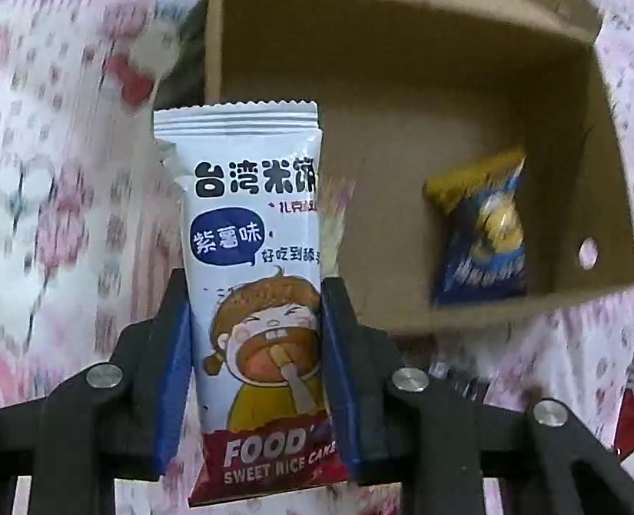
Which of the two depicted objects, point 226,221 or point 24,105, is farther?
point 24,105

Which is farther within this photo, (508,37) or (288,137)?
(508,37)

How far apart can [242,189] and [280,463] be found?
68 millimetres

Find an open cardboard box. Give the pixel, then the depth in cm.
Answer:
(406, 23), 26.9 cm

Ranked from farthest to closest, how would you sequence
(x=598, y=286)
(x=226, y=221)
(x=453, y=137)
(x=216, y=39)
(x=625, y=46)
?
1. (x=625, y=46)
2. (x=453, y=137)
3. (x=598, y=286)
4. (x=216, y=39)
5. (x=226, y=221)

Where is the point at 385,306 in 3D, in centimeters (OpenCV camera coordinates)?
(4.7, 3.4, 32.3)

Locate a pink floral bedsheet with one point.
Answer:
(38, 138)

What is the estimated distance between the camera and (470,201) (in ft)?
1.05

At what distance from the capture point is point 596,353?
1.139 ft

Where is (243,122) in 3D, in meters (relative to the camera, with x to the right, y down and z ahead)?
(-0.018, -0.034, 0.114)

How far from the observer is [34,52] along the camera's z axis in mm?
315

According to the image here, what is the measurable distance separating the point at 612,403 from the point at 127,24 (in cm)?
53.6

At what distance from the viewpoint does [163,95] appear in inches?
12.43

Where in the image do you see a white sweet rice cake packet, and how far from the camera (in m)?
[245,177], 0.111 m

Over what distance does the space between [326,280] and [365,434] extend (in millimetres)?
51

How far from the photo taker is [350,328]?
0.10 m

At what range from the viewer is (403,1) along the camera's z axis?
9.71 inches

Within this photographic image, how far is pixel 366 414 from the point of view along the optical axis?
0.263 feet

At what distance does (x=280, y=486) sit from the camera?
10.9 centimetres

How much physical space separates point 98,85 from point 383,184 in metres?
0.23
